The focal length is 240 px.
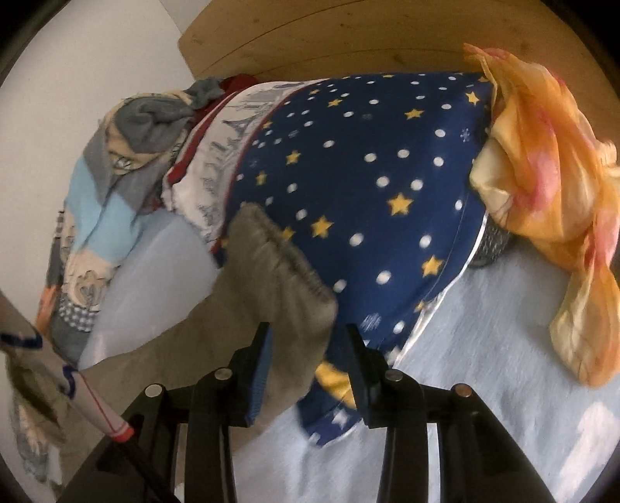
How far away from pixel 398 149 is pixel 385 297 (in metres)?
0.112

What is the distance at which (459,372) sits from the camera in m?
0.137

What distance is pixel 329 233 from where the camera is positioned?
0.167 meters

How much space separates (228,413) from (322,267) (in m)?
0.121

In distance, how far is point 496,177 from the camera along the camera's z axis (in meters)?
0.136

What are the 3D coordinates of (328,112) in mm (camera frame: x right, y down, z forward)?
(23, -153, 200)

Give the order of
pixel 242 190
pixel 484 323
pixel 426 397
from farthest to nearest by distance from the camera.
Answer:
pixel 242 190
pixel 484 323
pixel 426 397

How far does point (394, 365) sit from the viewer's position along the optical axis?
0.157 meters

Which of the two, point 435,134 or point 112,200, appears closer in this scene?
point 435,134

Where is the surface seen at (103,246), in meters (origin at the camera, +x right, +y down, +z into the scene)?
(-0.406, -0.040, 0.353)

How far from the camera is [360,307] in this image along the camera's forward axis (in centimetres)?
15.6

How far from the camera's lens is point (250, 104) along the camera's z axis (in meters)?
0.322

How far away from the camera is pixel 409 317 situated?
158 mm

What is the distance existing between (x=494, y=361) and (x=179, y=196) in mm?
495

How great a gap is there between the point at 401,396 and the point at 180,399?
0.241ft

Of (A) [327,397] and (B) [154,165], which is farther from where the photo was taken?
(B) [154,165]

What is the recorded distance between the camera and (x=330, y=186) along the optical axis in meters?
0.175

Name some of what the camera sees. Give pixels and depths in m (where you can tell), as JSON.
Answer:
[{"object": "orange cloth", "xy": [543, 174]}, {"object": "wooden headboard", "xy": [329, 39]}, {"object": "navy star pillow", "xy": [368, 174], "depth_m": 0.161}]
